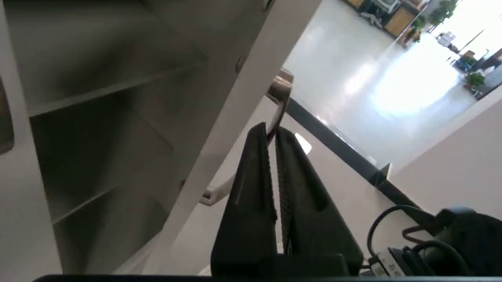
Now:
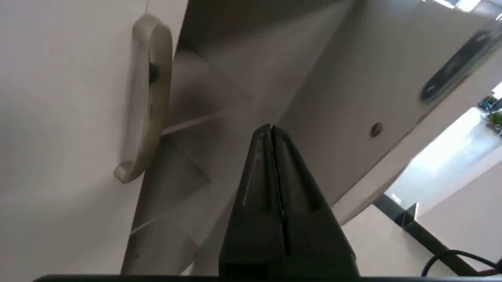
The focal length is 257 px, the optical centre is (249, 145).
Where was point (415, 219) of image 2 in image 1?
[387, 179]
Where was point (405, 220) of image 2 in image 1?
[378, 179]
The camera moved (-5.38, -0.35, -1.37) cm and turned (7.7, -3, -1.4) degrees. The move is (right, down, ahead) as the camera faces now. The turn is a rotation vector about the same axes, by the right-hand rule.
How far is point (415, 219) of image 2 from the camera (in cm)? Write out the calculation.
Same point in image 1: (387, 179)
Lens distortion: small
Without the rotation = (387, 179) rotated by (-7.7, 3, 1.4) degrees = (408, 220)
Shift in x = 408 - 415 = -7 px, too small to triangulate
Depth ≈ 164.1 cm
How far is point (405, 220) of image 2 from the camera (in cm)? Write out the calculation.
Same point in image 1: (378, 179)
Lens distortion: small
Without the rotation = (378, 179) rotated by (-7.7, 3, 1.4) degrees = (398, 220)
Shift in x = 398 - 405 = -7 px, too small to triangulate
Depth ≈ 166.9 cm
